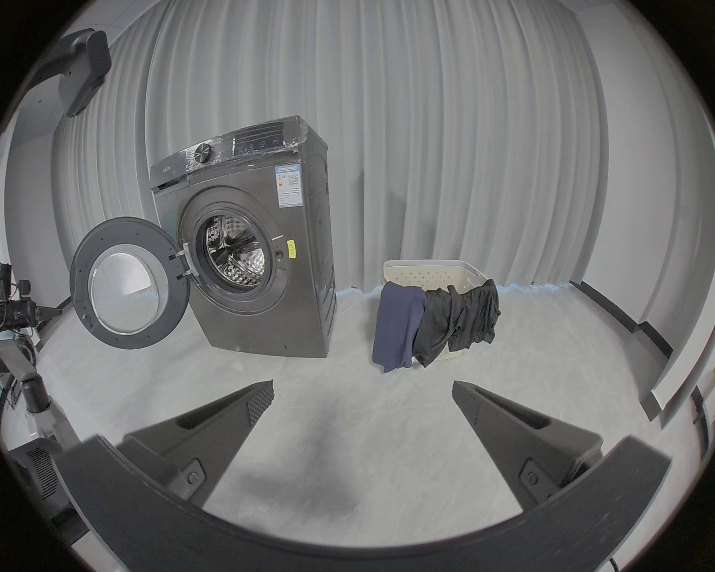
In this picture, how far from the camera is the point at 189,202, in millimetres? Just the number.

471

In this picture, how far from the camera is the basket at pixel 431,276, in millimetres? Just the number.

822

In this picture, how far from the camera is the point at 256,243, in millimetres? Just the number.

830

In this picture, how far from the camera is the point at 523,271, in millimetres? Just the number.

1195

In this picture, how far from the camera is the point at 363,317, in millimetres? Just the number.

1038

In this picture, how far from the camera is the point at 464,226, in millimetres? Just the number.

1026

